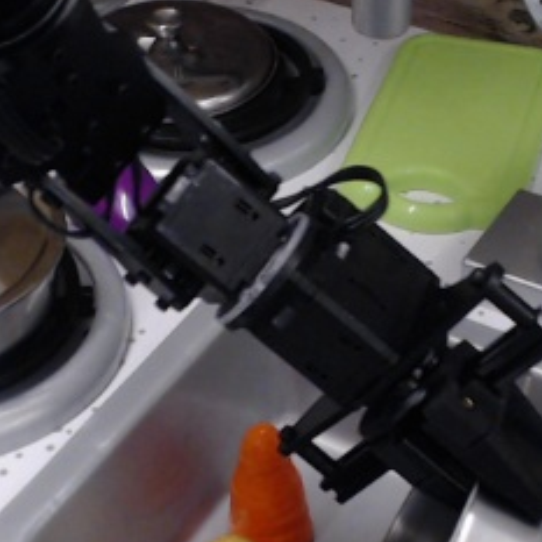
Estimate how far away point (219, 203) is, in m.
0.392
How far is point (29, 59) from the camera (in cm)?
31.7
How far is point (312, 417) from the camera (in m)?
0.435
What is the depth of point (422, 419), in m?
0.422
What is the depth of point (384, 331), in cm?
40.5
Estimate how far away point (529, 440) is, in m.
0.427
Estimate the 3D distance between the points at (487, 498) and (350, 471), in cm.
4.4
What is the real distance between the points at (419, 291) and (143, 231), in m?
0.087
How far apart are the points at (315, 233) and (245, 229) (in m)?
0.020
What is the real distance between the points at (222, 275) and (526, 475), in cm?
10.6
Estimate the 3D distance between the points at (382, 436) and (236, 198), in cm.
8.4
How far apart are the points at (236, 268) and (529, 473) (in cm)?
10.4
